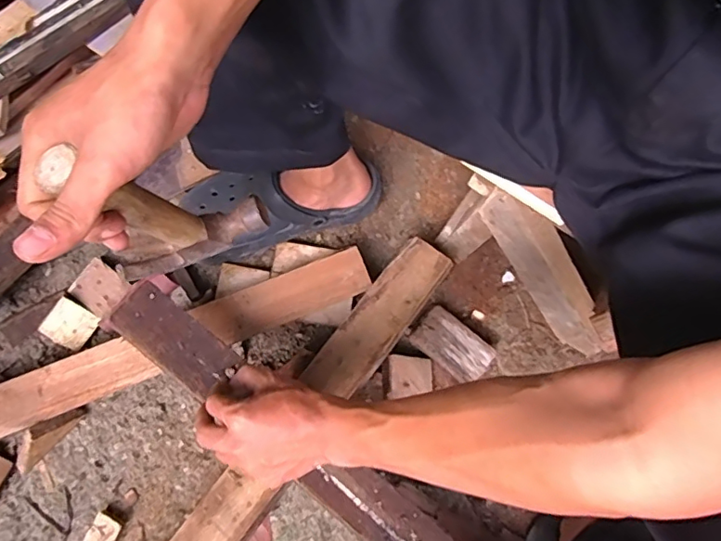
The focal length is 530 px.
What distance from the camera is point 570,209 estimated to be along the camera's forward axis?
0.451 m

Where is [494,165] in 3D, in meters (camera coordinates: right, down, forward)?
(0.120, -0.096, 0.487)

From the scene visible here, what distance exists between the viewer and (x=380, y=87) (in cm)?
42.2

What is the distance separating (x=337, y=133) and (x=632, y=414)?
399 mm

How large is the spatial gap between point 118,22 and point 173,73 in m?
0.547

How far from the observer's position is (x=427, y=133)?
1.558ft

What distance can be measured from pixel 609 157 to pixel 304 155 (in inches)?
11.89

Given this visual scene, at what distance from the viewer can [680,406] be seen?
0.245 meters

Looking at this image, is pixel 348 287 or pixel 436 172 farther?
pixel 436 172

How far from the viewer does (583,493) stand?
278 millimetres

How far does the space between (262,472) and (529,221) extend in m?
0.357

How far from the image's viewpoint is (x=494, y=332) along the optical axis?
746mm

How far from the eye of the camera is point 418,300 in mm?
641

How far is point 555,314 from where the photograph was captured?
688 millimetres

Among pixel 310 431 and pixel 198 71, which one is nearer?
pixel 198 71

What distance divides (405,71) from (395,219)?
0.360 m

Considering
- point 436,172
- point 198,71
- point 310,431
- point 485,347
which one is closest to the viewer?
point 198,71

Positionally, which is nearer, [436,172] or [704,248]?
[704,248]

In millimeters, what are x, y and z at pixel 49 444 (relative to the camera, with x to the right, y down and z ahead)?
(-357, 199, 590)

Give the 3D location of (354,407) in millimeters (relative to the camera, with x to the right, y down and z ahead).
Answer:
(-6, 106, 422)

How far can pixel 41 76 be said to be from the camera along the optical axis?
0.649 meters

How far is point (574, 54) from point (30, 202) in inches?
14.64

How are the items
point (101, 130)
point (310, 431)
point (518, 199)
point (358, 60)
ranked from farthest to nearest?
point (518, 199)
point (310, 431)
point (358, 60)
point (101, 130)
